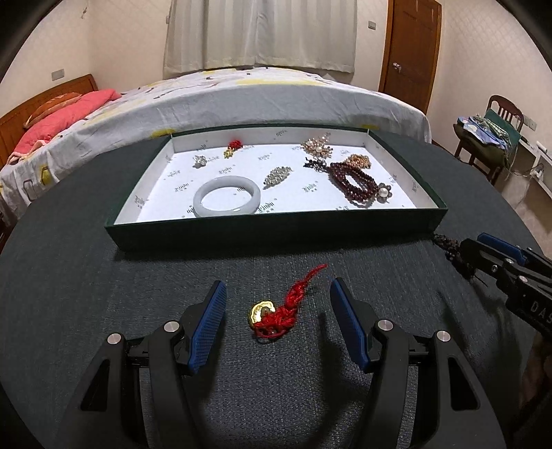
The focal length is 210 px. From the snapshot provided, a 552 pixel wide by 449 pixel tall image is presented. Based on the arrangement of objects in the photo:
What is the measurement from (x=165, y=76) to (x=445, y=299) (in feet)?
6.966

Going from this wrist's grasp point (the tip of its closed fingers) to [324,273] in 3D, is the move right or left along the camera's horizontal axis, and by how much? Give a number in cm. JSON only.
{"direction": "right", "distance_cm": 3.5}

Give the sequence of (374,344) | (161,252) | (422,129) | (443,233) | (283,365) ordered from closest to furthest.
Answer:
(374,344) < (283,365) < (161,252) < (443,233) < (422,129)

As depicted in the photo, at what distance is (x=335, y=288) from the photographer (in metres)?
0.109

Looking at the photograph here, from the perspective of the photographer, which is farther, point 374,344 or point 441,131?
point 441,131

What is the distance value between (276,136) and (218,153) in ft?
0.299

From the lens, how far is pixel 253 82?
19.30 inches

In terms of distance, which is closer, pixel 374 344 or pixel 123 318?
pixel 374 344

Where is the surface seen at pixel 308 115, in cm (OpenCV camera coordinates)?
(7.7, -29.5, 48.2)

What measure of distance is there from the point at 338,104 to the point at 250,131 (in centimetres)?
32.7

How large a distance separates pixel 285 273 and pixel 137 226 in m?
0.121

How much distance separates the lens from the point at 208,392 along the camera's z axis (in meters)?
0.092

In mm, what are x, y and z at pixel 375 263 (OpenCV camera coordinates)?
(81, 27, 162)

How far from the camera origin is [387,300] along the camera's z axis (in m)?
0.138

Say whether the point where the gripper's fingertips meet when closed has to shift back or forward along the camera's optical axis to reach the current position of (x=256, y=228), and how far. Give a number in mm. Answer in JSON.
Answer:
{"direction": "forward", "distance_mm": 23}

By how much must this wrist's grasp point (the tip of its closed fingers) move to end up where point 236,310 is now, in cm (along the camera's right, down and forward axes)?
(-2.8, 1.9, 0.2)

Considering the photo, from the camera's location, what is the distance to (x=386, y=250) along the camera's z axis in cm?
17.1

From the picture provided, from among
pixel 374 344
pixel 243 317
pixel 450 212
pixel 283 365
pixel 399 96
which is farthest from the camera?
pixel 399 96

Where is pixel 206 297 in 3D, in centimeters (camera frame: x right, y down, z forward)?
(-3.6, 3.4, 9.8)

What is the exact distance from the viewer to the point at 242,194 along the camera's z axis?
217mm

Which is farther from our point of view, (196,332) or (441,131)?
(441,131)

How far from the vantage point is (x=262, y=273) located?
0.154 meters

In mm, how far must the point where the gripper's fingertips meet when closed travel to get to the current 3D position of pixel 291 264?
33

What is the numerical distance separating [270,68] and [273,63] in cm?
10.3

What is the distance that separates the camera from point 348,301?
92mm

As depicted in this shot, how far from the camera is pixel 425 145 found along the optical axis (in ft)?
1.418

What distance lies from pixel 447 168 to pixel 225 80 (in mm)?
745
